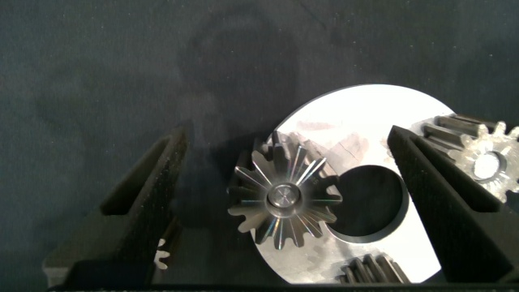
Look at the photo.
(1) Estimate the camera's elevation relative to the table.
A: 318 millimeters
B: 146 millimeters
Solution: B: 146 millimeters
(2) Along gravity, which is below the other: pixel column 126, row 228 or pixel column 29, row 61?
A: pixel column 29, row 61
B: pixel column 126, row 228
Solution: A: pixel column 29, row 61
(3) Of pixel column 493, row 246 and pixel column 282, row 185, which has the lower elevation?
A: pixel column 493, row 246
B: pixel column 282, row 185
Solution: B: pixel column 282, row 185
